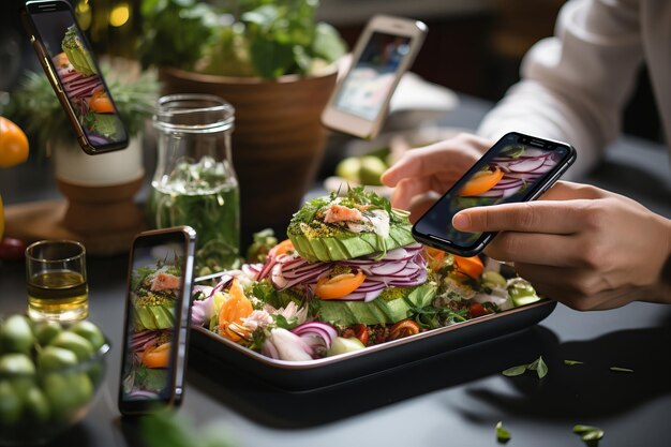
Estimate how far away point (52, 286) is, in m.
1.14
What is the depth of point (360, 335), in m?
1.04
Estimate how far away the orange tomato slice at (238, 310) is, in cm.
104.6
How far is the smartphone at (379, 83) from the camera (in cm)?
151.8
